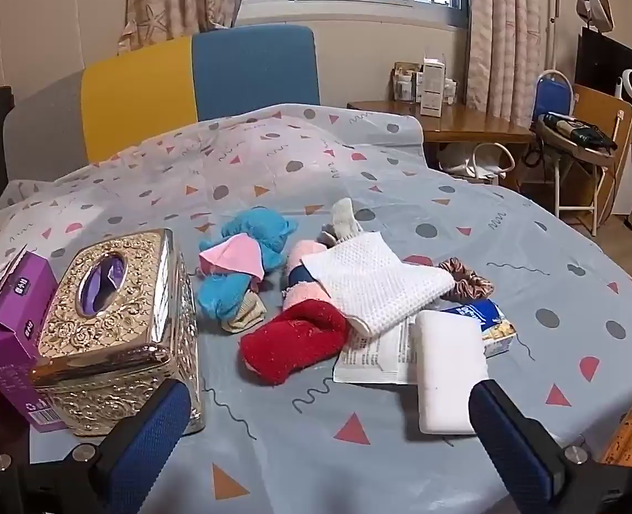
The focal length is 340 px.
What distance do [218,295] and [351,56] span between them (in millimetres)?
1279

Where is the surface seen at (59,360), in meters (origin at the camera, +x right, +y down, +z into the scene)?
(-0.172, 0.065, 0.170)

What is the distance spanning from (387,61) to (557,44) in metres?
1.116

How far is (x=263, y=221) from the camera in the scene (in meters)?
0.375

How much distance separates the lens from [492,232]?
460 millimetres

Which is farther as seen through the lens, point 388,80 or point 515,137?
point 388,80

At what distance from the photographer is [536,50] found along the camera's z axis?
42.96 inches

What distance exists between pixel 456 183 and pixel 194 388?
0.584 meters

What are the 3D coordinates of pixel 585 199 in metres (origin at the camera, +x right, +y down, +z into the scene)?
(1.533, -0.363, 1.474)

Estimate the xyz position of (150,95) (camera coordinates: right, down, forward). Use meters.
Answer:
(-0.505, -0.498, 0.863)

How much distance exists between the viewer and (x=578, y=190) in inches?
59.43

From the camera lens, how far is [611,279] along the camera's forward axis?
35.4 centimetres

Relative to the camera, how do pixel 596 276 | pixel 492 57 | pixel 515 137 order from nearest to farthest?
pixel 596 276
pixel 515 137
pixel 492 57

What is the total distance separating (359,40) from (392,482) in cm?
145.4

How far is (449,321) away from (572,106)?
6.664 feet

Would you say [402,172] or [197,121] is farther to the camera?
[197,121]

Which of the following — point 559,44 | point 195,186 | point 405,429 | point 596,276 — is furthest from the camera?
point 559,44

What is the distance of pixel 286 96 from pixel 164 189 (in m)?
0.511

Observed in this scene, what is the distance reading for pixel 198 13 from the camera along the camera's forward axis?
0.894 metres

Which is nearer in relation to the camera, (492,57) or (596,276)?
(596,276)

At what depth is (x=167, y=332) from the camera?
0.674ft

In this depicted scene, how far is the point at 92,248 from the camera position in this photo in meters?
0.283

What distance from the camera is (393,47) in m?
1.224
